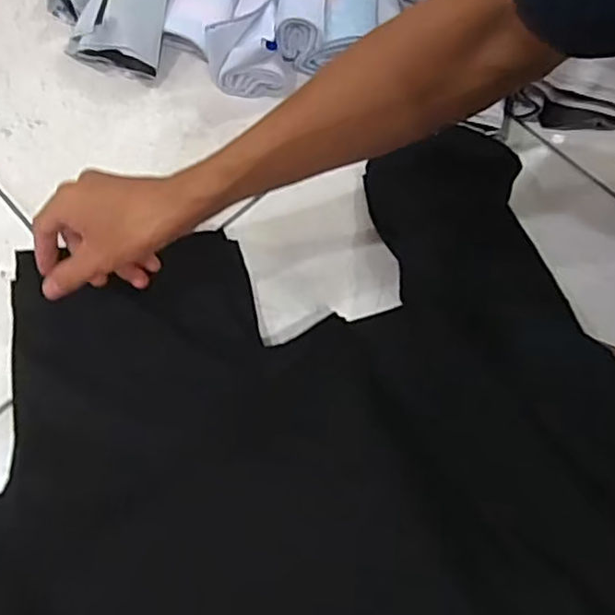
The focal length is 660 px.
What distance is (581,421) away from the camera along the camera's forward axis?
1.631 ft

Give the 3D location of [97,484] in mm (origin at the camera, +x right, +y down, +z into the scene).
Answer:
(-149, 121, 472)

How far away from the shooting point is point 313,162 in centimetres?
43.5

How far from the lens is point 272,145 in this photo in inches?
16.49

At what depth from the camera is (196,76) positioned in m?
0.611

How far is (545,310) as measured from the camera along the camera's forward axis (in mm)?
528

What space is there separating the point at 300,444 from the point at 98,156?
0.308 meters

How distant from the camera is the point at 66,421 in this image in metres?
0.486

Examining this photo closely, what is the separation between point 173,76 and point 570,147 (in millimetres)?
383

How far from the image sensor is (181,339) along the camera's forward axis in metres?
0.521

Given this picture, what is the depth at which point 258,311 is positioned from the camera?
54.1cm

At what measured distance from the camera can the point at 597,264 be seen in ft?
1.881

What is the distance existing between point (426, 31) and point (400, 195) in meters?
0.198

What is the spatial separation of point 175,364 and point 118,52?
0.293m

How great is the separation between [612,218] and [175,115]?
1.334 feet

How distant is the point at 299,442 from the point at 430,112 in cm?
25.6

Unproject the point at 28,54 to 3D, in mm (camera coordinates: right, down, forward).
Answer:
(-279, -253, 617)

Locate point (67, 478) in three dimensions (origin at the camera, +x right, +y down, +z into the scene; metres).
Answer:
(-0.170, 0.117, 0.470)
